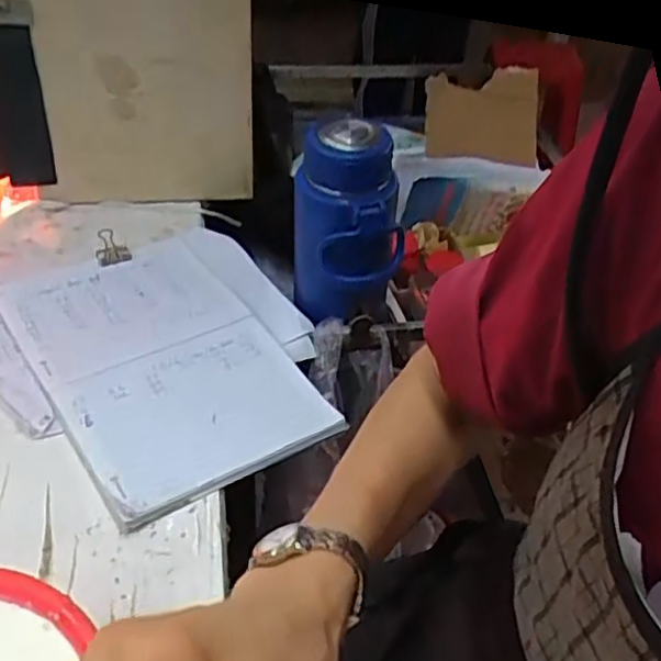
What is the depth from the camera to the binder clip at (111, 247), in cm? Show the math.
Edge pixels: (107, 228), (107, 266)
Physical size across the line of sight ~ 4.0 cm
Apparent size = 266 - 228 = 38 px
Focal length ~ 710 px
Depth = focal length * physical size / apparent size = 710 * 4.0 / 38 = 74.7 cm
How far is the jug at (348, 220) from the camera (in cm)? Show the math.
Edge pixels: (349, 117), (348, 320)
Physical size across the line of sight ~ 19.2 cm
Apparent size = sqrt((349 - 348)**2 + (320 - 117)**2) = 203 px
Depth = focal length * physical size / apparent size = 710 * 19.2 / 203 = 67.2 cm
